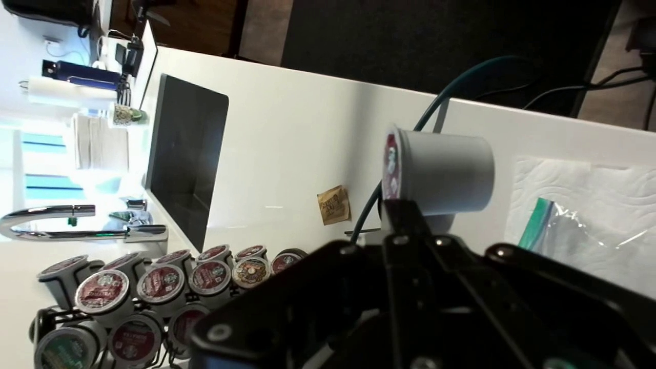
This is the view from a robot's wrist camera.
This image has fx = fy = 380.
Q1. Is point (x=464, y=308) more than 20 cm from where the picture was taken?
A1. Nope

Q2. Work out how far point (x=131, y=147) is from the camera's viewpoint. A rough figure will do.
A2. ~155 cm

Q3. For point (x=365, y=86) and point (x=197, y=307), whose distance to the camera is larger?
A3. Point (x=365, y=86)

Q4. Is point (x=114, y=125) set back farther from the camera than point (x=9, y=343)?
A4. Yep

